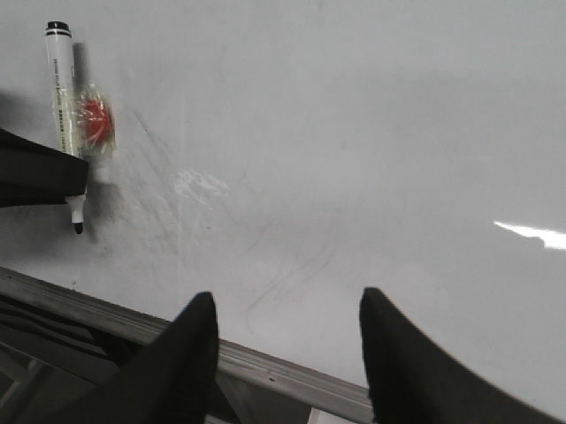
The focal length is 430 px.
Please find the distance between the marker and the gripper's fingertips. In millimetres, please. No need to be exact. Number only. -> 269
